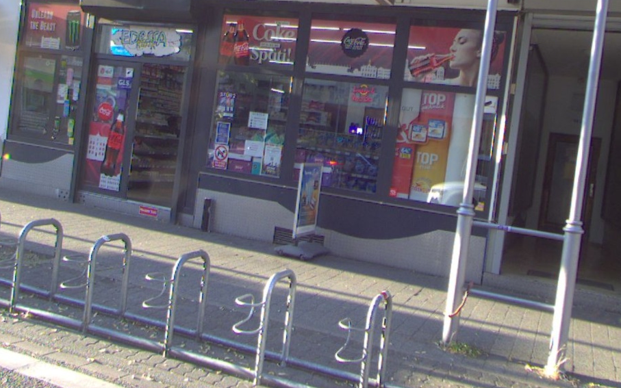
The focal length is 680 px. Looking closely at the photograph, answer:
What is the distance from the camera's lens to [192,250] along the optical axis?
825 centimetres

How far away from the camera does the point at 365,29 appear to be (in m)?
8.83

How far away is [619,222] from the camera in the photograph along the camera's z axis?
1118 centimetres

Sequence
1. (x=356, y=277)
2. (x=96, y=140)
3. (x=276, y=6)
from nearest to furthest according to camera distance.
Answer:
(x=356, y=277) → (x=276, y=6) → (x=96, y=140)

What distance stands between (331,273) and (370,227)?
109cm

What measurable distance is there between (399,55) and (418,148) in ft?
3.93

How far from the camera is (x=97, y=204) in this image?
1051 centimetres

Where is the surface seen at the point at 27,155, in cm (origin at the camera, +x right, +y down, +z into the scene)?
(-468, -62, 1105)

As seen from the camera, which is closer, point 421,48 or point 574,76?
point 421,48

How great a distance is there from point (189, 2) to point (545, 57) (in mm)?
5811

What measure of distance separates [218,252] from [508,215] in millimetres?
3569

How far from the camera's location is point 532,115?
36.2ft

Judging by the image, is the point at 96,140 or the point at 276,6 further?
the point at 96,140

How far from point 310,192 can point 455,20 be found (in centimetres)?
278

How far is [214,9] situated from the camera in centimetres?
963

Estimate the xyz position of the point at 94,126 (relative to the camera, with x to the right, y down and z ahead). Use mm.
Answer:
(-3423, -1030, 10563)

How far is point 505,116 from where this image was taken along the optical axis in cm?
823

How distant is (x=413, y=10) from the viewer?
340 inches

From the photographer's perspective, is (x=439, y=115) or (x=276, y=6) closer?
(x=439, y=115)

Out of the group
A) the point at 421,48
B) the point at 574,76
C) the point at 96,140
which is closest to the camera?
the point at 421,48

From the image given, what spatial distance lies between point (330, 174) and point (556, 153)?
6.32 m

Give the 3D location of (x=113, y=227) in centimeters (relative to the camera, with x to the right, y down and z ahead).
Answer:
(-268, 43, 913)

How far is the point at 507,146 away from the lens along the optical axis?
825 cm
